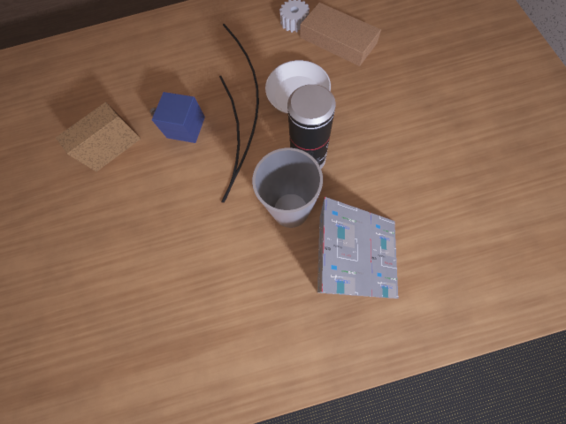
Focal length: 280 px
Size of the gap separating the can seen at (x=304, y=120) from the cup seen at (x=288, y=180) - 2.2cm
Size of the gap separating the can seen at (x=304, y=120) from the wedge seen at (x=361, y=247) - 6.8cm
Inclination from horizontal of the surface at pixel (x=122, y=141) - 90 deg
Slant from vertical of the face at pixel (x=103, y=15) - 0 deg
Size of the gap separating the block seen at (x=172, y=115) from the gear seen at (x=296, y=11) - 22.6cm
